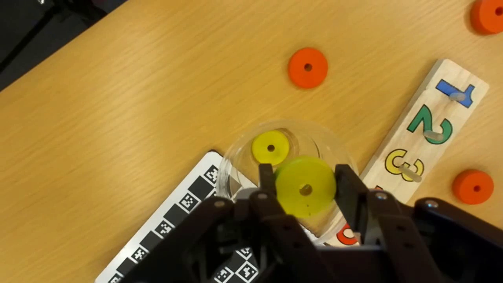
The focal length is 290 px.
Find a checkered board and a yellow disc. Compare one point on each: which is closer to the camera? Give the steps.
Checkered board: at (238, 271), depth ≈ 31.6 cm
Yellow disc: at (304, 175), depth ≈ 16.3 cm
Depths: 16.3 < 31.6
Closer: yellow disc
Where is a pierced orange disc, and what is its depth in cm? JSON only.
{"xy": [484, 26], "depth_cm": 26.2}
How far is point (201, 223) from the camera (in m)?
0.105
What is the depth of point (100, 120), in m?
0.293
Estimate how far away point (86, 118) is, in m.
0.293
